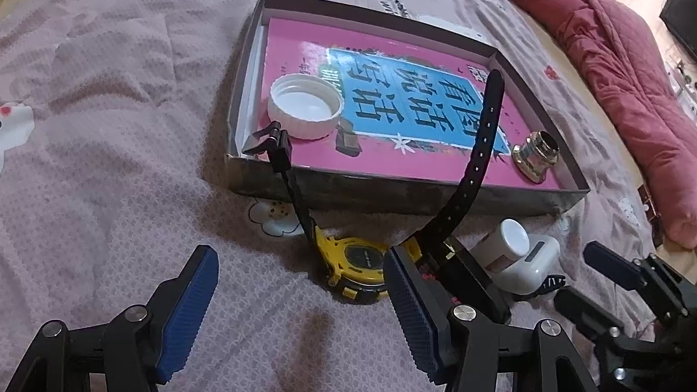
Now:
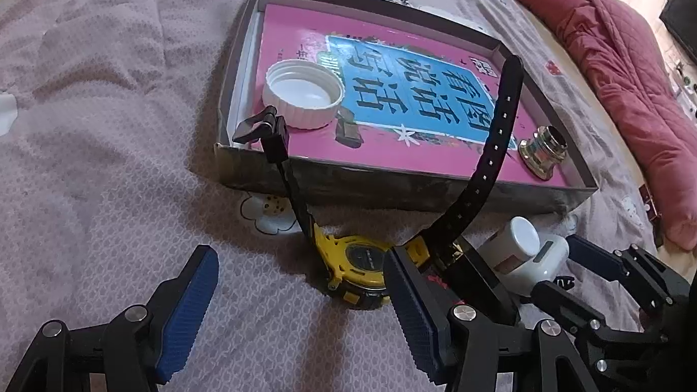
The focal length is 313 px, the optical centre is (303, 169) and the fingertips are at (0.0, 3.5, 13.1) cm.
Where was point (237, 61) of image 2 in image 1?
[243, 75]
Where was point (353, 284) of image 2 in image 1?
[351, 280]
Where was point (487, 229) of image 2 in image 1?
[480, 230]
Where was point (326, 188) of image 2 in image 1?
[328, 195]
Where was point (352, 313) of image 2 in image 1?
[351, 307]
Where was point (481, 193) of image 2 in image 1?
[468, 196]
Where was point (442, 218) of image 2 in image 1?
[434, 220]
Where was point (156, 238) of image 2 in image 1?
[172, 240]
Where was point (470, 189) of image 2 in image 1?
[459, 193]
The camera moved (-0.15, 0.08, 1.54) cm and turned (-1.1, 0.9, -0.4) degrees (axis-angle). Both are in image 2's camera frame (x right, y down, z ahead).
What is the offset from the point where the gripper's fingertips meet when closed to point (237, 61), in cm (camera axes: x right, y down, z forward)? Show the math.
Same point in image 1: (243, 75)
Lens distortion: small
With the camera's turn undone = (243, 75) rotated by (1.1, -0.9, 0.4) degrees = (238, 68)
Parallax in y = 68 − 61 = 7 px, too small to triangulate
Depth by eye ≈ 18.9 cm
Right of the camera ≈ -4.3 cm
Down from the camera ≈ -6.9 cm
Offset = (right, down, depth) − fingertips = (-4.3, -6.9, 18.9) − (0.0, 3.5, 13.1) = (-4.3, -10.4, 5.8) cm
Between the fingers? no
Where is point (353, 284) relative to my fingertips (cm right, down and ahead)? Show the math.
Same point in image 1: (351, 280)
Lens distortion: too large to triangulate
Depth by eye ≈ 13.5 cm
Right of the camera ≈ 2.2 cm
Down from the camera ≈ 5.2 cm
Offset = (right, down, depth) − fingertips = (2.2, 5.2, 13.5) − (0.0, 3.5, 13.1) = (2.2, 1.7, 0.4) cm
Between the fingers? maybe
